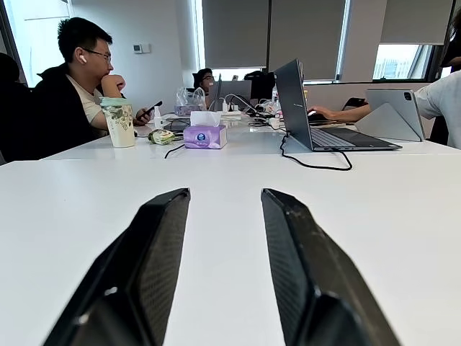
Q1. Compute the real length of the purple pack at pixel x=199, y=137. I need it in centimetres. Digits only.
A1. 13.4

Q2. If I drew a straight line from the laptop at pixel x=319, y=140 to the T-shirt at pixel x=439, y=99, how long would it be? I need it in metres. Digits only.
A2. 0.634

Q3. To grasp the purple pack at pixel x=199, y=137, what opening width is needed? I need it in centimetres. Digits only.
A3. 6.5

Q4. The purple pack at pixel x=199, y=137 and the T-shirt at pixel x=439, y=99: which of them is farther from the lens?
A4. T-shirt

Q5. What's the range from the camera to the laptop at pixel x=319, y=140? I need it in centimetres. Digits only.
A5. 70.7

